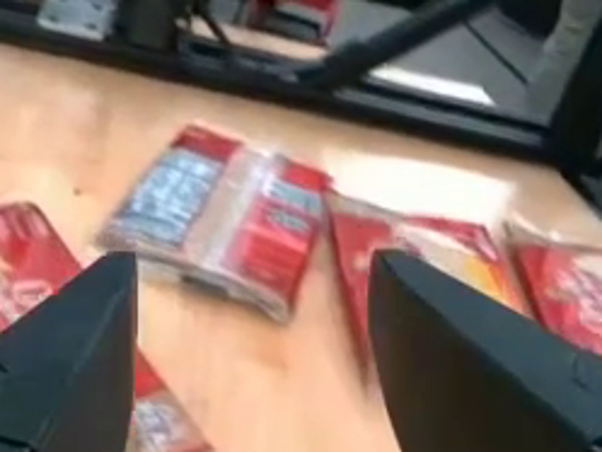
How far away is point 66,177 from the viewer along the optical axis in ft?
1.406

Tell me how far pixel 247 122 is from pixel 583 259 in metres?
0.239

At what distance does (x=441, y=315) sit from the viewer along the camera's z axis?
8.6 cm

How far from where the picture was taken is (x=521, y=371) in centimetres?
7.4

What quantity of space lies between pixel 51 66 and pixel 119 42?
0.058 meters

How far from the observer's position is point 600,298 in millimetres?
483

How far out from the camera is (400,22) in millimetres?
612

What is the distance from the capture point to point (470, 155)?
2.157 feet

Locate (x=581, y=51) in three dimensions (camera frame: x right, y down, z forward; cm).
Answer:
(22.0, -14.0, 65.3)

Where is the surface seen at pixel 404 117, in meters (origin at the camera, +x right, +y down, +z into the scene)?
(0.081, -0.089, 0.646)

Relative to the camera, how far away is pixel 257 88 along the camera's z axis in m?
0.610

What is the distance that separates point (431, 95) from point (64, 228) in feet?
1.307

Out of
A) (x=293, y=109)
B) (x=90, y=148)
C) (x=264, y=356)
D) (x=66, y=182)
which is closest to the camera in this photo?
(x=264, y=356)

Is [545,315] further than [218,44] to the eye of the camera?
No

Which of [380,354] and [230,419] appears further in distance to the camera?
[230,419]

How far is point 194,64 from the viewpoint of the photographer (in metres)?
0.594

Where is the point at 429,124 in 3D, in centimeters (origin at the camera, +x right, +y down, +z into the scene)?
(10.1, -8.4, 65.4)

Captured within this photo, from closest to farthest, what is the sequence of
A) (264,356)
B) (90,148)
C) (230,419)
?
1. (230,419)
2. (264,356)
3. (90,148)

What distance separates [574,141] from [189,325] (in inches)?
17.00

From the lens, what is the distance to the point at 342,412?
349 millimetres

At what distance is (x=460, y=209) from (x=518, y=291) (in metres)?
0.094

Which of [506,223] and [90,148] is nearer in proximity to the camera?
[90,148]

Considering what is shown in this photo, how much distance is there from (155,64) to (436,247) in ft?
0.843
